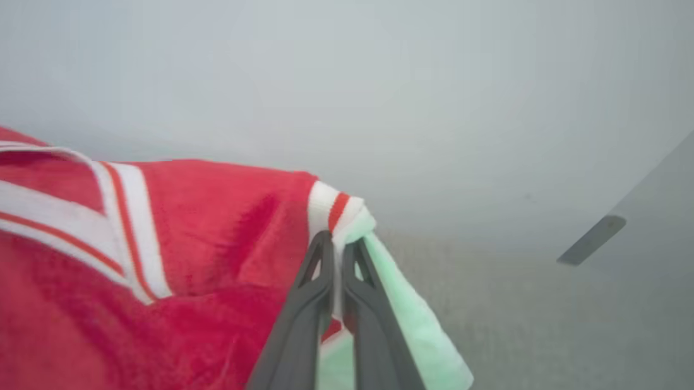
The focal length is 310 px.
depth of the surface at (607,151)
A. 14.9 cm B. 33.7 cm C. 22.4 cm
B
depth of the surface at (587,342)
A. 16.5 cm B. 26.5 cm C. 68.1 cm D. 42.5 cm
B
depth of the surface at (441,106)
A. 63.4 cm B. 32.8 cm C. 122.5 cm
B
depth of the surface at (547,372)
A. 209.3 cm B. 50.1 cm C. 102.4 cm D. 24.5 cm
D
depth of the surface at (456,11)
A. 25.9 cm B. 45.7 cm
A
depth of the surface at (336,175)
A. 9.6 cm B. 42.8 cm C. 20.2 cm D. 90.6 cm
B
